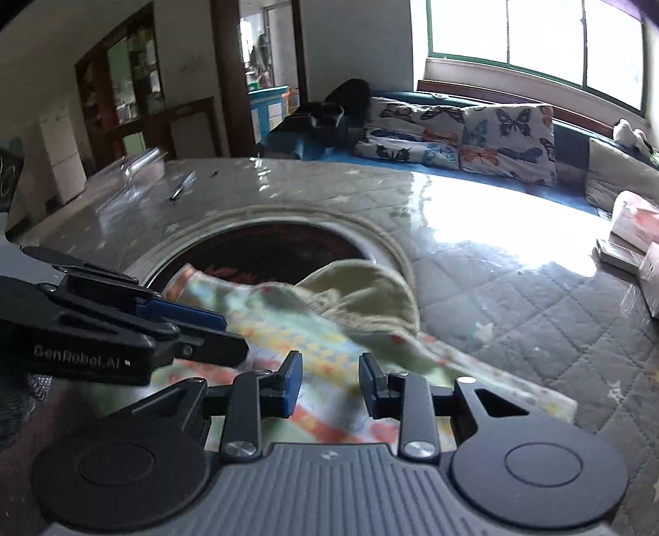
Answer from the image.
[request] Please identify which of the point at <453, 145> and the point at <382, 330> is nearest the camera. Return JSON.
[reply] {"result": "point at <382, 330>"}
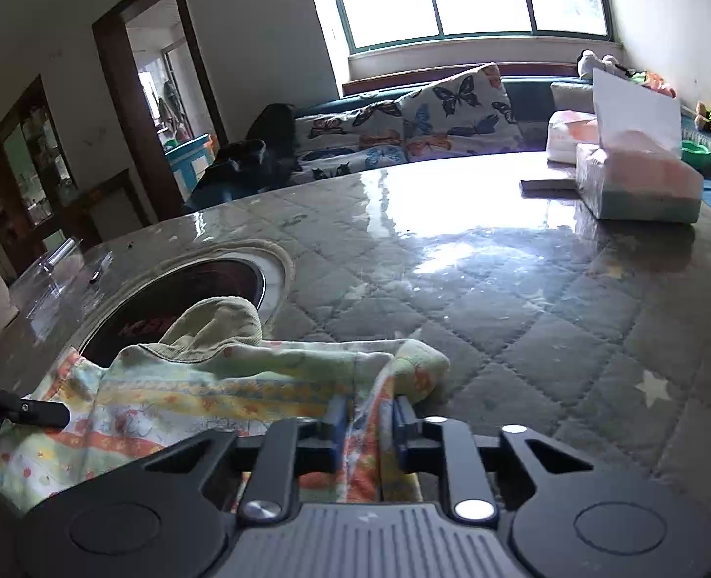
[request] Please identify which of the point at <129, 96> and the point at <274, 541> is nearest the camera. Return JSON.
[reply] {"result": "point at <274, 541>"}
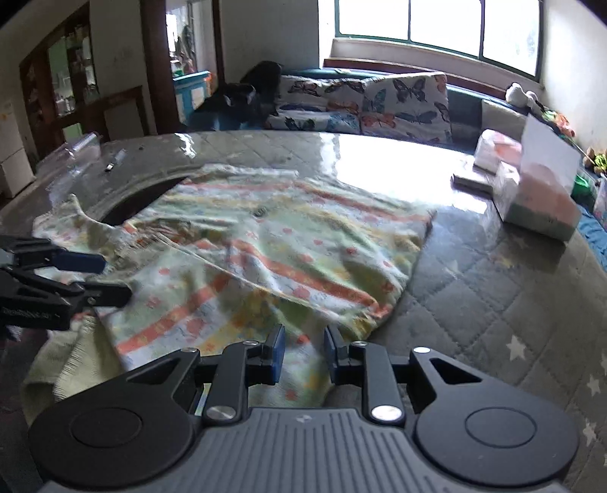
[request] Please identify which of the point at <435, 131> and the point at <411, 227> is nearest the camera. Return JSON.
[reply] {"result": "point at <411, 227>"}
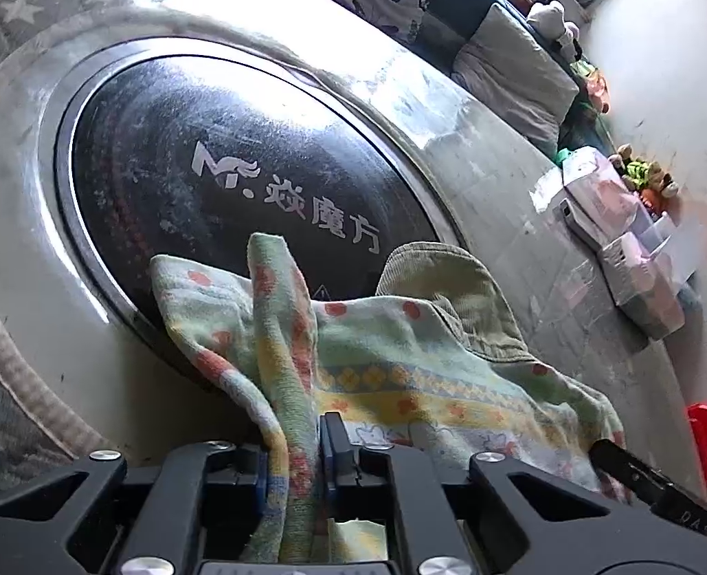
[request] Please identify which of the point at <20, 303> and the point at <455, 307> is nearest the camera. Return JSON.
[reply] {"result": "point at <20, 303>"}
